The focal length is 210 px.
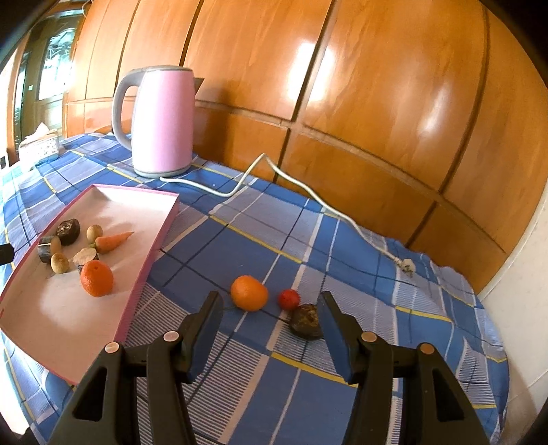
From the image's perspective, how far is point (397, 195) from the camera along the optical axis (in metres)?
0.41

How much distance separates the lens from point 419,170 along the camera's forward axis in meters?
0.36

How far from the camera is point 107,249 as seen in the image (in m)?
0.21

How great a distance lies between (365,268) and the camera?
1.095 ft

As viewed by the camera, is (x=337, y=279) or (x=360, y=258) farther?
(x=360, y=258)

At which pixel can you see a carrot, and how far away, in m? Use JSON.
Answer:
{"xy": [113, 241], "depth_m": 0.214}

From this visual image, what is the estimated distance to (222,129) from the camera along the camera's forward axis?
0.48 m

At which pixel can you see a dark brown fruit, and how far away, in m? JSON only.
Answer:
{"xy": [306, 321], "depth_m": 0.209}

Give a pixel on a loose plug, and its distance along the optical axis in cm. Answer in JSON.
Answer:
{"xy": [405, 264], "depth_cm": 35.3}

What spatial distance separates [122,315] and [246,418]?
13.7cm

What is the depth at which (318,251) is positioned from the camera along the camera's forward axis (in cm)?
34.3

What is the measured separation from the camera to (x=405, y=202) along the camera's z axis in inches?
16.24

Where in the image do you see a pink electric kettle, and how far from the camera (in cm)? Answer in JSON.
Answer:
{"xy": [160, 119], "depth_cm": 32.0}

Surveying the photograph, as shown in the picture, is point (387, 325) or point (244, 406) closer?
point (244, 406)

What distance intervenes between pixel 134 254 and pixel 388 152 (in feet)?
1.63

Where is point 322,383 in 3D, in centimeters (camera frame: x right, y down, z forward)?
(5.4, 14.8, 17.3)

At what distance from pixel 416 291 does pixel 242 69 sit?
1.954 ft

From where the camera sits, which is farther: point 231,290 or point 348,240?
point 348,240

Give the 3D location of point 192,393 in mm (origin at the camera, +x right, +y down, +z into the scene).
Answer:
(-65, 131, 134)

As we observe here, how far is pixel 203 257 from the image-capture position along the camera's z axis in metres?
0.27

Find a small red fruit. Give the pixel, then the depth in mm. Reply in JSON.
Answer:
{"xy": [288, 299], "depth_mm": 232}

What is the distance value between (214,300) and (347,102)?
1.467 feet

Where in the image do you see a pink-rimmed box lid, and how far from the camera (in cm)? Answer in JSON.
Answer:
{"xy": [150, 253], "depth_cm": 20.7}
